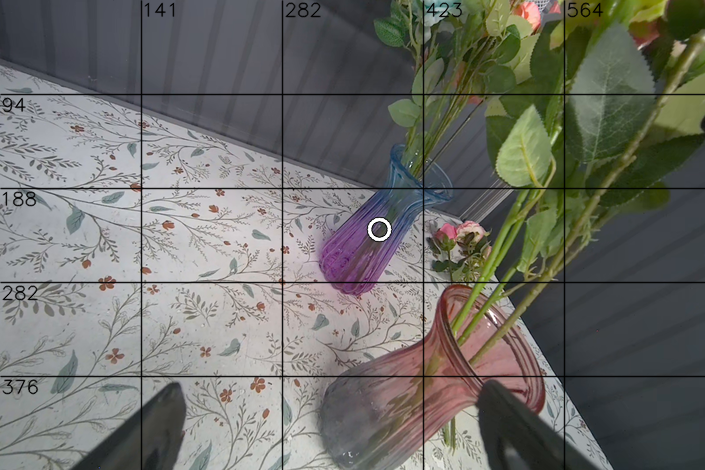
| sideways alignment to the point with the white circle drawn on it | 7 centimeters to the right |
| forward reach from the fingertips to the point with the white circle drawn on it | 31 centimeters |
